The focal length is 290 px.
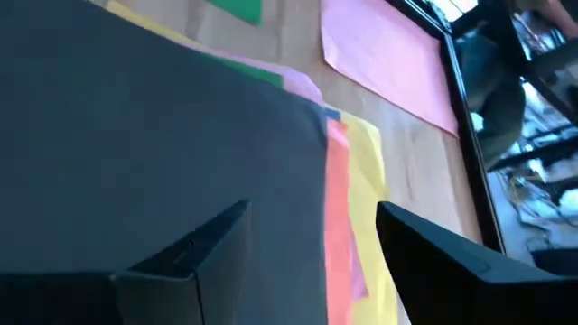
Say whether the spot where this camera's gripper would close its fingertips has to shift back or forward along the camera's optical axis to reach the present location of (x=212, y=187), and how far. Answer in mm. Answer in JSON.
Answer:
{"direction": "forward", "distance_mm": 112}

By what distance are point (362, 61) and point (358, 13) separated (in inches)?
3.85

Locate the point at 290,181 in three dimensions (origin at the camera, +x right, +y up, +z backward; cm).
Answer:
(0.1, -1.6, -26.3)

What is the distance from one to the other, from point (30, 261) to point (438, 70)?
621 mm

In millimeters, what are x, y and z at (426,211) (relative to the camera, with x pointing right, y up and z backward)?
(175, -61, -373)

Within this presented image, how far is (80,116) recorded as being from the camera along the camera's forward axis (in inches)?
7.37

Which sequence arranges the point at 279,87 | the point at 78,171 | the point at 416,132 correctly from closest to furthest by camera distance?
the point at 78,171
the point at 279,87
the point at 416,132

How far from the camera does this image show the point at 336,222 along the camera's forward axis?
0.910 feet

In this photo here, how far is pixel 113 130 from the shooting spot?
195mm

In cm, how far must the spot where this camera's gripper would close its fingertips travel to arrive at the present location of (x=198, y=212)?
12.6

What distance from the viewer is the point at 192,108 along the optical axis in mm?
235

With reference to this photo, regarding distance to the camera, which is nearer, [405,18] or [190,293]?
[190,293]

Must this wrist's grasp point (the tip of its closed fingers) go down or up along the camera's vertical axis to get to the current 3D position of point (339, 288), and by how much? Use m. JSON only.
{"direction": "down", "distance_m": 0.089}

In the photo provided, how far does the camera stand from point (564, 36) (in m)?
0.823

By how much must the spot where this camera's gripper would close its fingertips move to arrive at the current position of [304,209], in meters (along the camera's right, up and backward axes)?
(0.003, -0.022, -0.149)

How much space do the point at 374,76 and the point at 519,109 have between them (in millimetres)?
1709

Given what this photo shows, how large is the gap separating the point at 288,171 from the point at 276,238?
2.49 inches

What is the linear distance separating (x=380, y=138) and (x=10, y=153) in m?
0.342

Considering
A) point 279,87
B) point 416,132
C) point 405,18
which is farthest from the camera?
point 405,18

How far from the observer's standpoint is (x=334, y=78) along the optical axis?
1.175 ft

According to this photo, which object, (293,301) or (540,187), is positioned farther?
(540,187)

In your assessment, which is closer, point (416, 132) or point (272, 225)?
point (272, 225)

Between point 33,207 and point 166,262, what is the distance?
5.89 inches

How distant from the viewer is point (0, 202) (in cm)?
15.1

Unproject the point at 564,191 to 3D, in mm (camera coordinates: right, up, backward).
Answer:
(1837, -187, -1934)

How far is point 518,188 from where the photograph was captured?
211.4 cm

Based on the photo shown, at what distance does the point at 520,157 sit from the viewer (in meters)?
2.015
